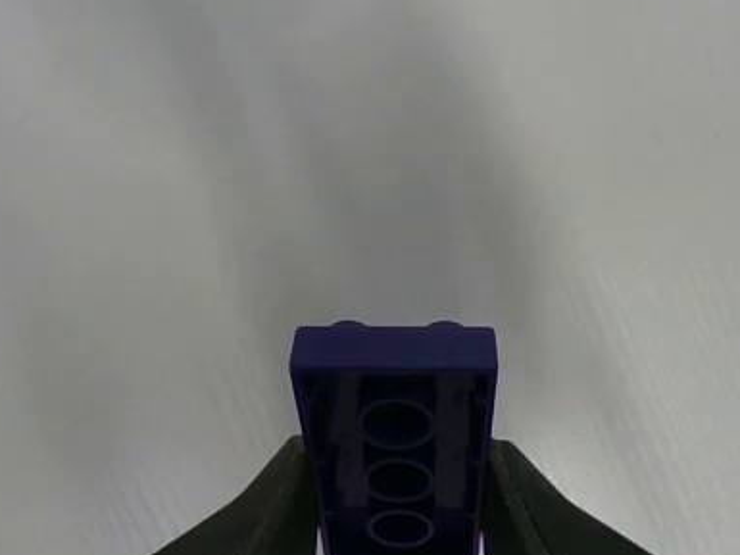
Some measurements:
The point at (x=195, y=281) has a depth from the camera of 26.3 centimetres.
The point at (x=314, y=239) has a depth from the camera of 26.0 centimetres.
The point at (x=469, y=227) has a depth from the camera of 25.6 centimetres.
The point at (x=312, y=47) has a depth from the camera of 26.2 centimetres.
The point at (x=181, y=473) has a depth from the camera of 26.2 centimetres.
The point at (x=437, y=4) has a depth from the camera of 25.9 centimetres.
